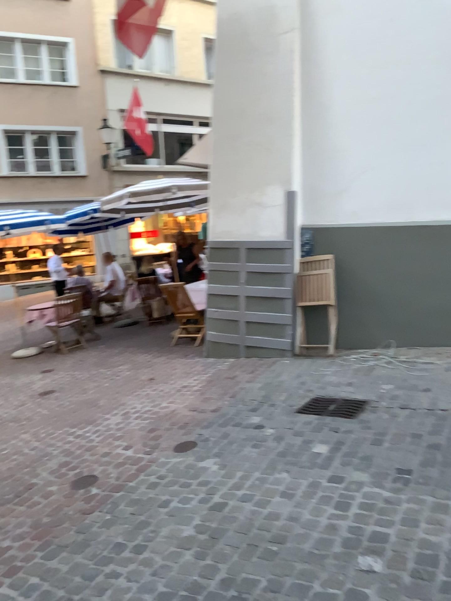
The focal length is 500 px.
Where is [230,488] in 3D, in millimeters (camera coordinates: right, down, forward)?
(32, 1098, 2830)

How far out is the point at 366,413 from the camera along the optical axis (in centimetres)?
359

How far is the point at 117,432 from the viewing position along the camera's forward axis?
3979 millimetres

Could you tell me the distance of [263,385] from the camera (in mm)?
4562

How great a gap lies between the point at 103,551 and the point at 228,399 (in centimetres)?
203

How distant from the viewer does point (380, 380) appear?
13.9ft

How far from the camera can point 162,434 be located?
12.5 feet

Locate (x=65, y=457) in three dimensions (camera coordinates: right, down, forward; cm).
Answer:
(-115, 119, 364)

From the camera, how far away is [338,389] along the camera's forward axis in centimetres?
418

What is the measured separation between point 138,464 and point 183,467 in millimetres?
341

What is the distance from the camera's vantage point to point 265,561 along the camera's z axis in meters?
2.18

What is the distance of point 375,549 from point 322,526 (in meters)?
0.29

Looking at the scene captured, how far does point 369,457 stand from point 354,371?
1.70m

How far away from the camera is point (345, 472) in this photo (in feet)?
9.20

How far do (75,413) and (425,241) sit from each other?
3.65 meters

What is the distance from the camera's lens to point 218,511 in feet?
8.55

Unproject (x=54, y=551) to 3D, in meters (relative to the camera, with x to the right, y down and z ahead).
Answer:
(-0.85, 1.29, 2.50)
